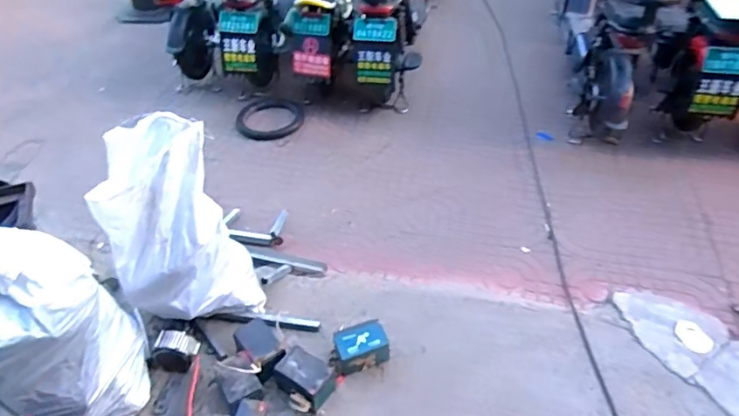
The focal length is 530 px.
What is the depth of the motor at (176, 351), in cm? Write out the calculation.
Edges: (151, 351), (199, 351)
Physical span: about 14.2 cm
Apparent span = 199 - 151 = 48 px
Depth = focal length * physical span / apparent span = 530 * 14.2 / 48 = 156.8 cm
